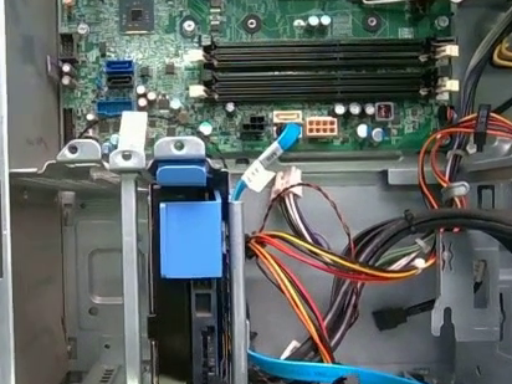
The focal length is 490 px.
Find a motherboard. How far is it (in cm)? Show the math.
Position in the image: (229, 26)
Endpoints: (60, 36), (449, 36)
Size in pixels = 449 - 60 = 389 px
Physical size ≈ 24.2 cm
Distance from the camera = focal length · physical size / size in pixels = 490 · 24.2 / 389 = 30.5 cm
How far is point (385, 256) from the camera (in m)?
0.305
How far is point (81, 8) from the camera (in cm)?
30.6
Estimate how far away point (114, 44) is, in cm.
30.6
